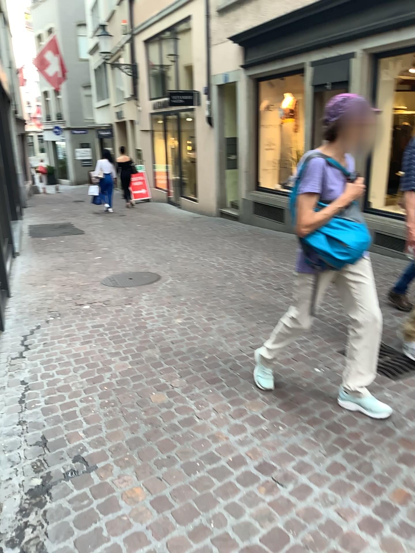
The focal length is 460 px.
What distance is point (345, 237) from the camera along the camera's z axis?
2273mm

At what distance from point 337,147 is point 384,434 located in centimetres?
145

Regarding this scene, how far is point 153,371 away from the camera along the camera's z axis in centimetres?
308

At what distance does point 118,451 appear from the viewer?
2270 mm

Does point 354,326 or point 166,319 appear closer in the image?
point 354,326

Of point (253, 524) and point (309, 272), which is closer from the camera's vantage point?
point (253, 524)

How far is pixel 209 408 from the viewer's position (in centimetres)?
262

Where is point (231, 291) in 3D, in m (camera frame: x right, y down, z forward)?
(0.25, 0.22, 4.72)

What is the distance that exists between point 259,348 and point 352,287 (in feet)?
2.67

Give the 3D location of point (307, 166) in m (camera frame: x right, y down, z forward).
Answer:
(0.49, -0.51, 2.27)

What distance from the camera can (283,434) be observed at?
2355mm

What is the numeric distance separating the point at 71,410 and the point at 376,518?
65.8 inches

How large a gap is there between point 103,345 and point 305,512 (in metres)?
2.09

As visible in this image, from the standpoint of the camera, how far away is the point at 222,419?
2510 mm

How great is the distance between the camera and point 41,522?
6.05 ft

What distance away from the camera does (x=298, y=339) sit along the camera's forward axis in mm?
3482

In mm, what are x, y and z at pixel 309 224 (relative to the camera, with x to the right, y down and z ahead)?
(505, -226, 2271)

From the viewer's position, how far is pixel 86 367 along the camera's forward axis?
10.4 ft

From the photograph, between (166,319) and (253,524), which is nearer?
(253,524)

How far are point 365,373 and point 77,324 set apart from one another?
2.46 m

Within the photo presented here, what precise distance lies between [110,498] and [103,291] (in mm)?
3069

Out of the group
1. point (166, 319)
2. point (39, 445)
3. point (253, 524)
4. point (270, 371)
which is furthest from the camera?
point (166, 319)

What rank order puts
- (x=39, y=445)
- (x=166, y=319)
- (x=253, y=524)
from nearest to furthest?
1. (x=253, y=524)
2. (x=39, y=445)
3. (x=166, y=319)
